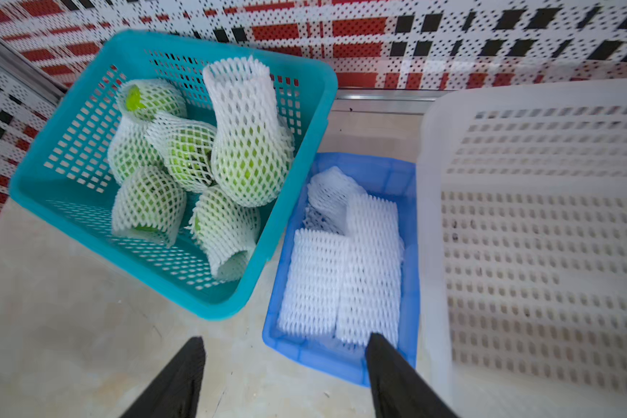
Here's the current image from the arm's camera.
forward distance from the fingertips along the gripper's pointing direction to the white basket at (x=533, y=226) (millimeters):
170
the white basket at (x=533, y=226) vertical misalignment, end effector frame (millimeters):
40 down
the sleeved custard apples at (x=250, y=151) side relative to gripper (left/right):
left
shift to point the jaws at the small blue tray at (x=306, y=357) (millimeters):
22 to the right, then 118 down
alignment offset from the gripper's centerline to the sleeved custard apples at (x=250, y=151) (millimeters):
28 to the left, then 39 up
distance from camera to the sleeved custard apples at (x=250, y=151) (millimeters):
212
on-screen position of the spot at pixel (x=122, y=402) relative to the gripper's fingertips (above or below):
below
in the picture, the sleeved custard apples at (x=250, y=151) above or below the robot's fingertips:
above
